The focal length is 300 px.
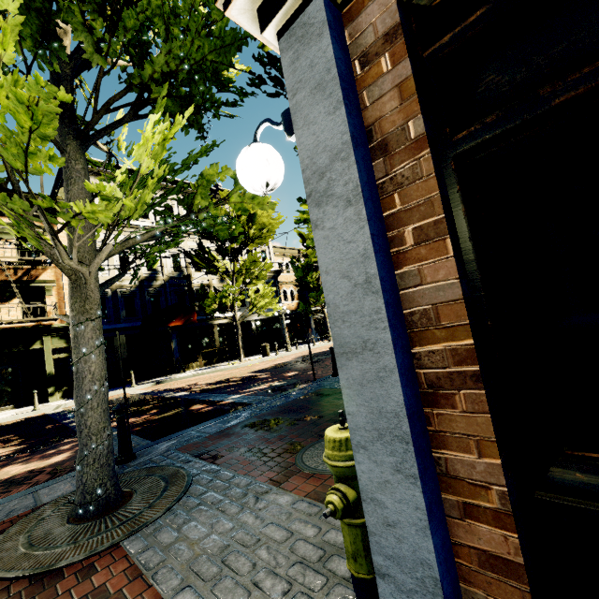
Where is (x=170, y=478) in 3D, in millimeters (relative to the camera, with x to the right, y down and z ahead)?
(-1601, 2230, 3727)

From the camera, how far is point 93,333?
11.3 ft

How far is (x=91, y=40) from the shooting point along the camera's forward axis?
3066mm

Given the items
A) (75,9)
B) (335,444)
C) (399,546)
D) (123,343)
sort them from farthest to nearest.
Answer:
(123,343), (75,9), (335,444), (399,546)

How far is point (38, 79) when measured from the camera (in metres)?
1.57

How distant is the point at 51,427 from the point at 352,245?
12.1 m

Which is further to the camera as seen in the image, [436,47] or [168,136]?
[168,136]

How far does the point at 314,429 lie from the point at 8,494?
15.4 ft

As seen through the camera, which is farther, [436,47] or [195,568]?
[195,568]

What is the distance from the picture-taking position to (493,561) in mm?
1146

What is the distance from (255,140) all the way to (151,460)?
4720 millimetres

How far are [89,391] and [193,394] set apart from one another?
8.17 meters

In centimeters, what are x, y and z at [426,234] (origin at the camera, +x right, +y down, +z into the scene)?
(53, -27, 126)

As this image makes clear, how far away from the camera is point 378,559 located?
1315mm

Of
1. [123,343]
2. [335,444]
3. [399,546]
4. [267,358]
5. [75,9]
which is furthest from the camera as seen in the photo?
[267,358]

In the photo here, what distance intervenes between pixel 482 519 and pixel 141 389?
682 inches

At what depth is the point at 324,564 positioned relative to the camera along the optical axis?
1991 millimetres

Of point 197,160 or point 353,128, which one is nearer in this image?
point 353,128

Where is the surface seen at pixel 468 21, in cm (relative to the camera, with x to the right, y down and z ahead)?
(69, -114, 123)

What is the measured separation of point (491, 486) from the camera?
44.8 inches

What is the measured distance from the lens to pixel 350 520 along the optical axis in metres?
1.59

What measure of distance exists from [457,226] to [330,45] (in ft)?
3.26

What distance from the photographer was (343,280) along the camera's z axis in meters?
1.37
